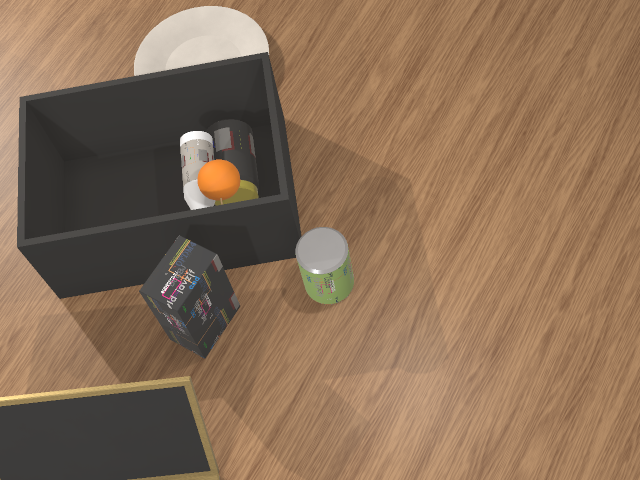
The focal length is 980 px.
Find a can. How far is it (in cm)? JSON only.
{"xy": [325, 265], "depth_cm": 134.3}
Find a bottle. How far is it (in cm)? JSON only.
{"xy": [192, 165], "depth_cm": 144.9}
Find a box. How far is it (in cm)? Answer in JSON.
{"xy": [191, 296], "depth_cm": 128.7}
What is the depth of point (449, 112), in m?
1.573
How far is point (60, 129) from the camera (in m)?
1.533
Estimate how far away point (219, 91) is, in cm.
150.5
